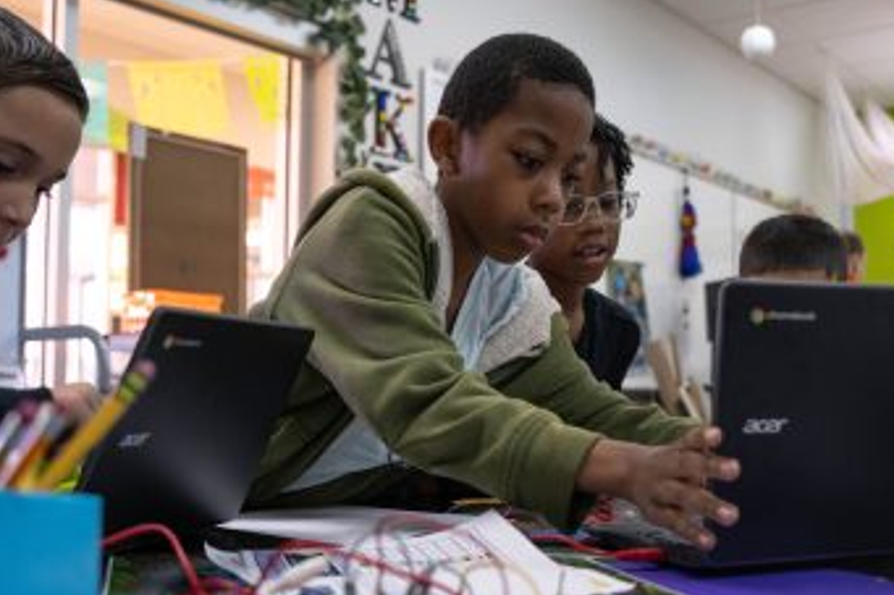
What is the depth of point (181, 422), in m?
0.748
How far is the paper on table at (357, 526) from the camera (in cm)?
87.0
